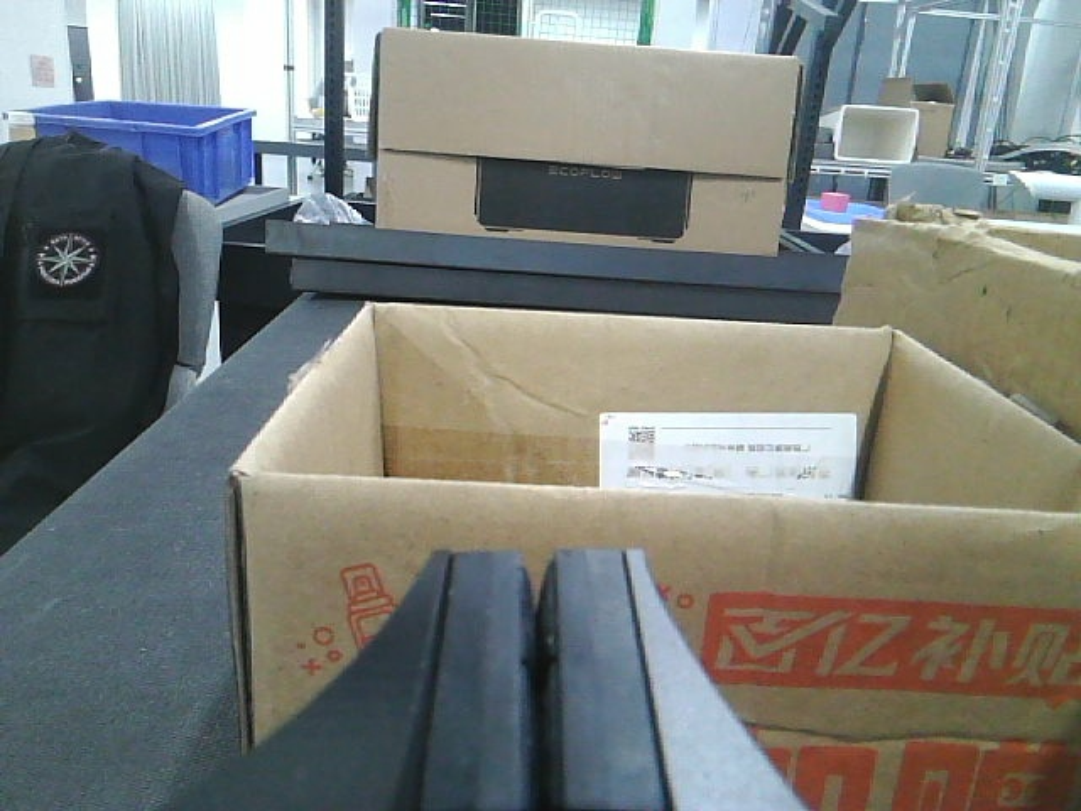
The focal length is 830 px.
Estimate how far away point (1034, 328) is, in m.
0.328
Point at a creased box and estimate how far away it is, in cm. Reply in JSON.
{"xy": [965, 304], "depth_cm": 38.3}
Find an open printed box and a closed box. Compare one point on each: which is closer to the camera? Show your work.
Open printed box: pixel (558, 509), depth ≈ 20.9 cm
Closed box: pixel (583, 144), depth ≈ 91.8 cm
Compare the depths: 20.9 < 91.8
Closer to the camera: open printed box
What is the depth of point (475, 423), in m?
0.379
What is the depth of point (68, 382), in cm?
105.3
